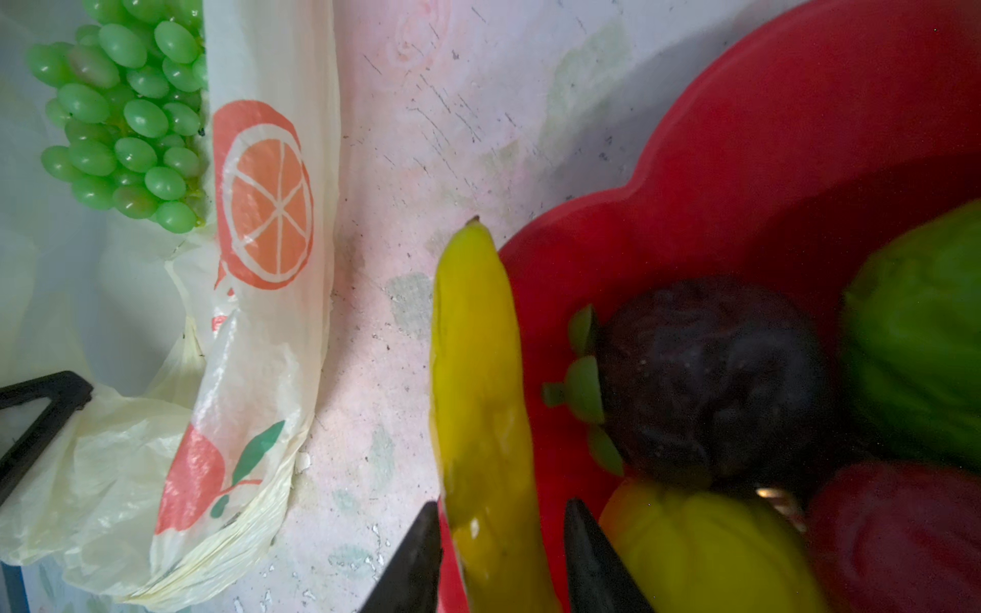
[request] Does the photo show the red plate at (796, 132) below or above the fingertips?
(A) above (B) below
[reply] A
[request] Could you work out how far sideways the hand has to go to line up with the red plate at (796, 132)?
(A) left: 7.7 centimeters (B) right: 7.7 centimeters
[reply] B
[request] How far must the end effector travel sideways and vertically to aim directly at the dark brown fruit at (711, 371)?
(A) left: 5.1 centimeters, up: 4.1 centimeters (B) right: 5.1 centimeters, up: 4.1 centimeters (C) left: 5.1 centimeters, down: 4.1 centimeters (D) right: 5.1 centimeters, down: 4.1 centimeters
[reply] B
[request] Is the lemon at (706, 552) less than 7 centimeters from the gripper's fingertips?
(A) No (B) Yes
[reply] B
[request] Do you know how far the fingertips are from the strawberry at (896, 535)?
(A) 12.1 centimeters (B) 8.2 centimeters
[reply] B
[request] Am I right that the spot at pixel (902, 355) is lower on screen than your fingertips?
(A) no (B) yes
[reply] A
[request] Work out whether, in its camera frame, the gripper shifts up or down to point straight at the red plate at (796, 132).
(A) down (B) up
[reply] B
